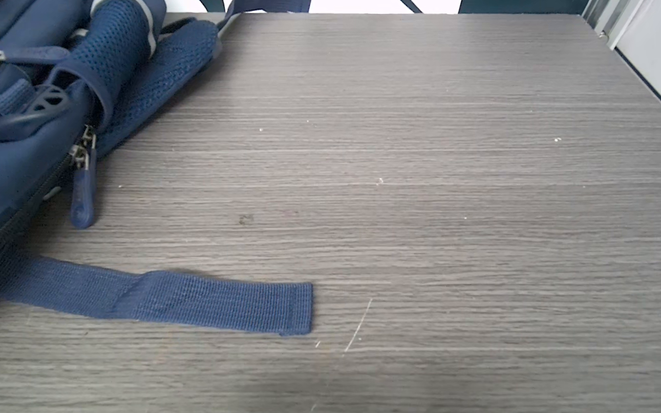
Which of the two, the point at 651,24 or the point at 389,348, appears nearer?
the point at 389,348

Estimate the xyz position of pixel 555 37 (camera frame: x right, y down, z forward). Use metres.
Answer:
(0.218, -0.151, 0.356)

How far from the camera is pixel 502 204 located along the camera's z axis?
0.210 m

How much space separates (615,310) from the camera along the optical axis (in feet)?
0.547

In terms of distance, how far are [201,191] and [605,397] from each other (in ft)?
0.732

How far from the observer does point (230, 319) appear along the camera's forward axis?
15.7cm

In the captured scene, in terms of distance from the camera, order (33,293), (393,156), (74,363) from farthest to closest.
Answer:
(393,156), (33,293), (74,363)

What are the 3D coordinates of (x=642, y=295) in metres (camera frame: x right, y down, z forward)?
(0.157, 0.042, 0.173)

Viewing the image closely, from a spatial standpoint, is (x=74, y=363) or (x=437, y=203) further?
(x=437, y=203)

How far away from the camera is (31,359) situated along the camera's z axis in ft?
0.474

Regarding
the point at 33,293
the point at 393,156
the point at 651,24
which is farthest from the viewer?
the point at 651,24

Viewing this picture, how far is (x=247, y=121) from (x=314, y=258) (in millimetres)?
126

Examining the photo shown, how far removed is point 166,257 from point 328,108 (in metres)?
0.157

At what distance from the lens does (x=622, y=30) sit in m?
0.384

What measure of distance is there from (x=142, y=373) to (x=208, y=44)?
222 mm

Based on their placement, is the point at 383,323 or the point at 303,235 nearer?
the point at 383,323

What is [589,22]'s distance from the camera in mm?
406

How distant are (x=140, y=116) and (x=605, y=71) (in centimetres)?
38.3

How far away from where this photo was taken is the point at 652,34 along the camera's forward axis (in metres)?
0.360

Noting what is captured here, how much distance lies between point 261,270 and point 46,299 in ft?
0.345

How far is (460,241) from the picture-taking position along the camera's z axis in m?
0.191

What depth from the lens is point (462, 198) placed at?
0.697ft

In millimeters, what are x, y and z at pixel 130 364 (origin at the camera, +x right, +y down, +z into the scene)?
(-88, 65, 144)
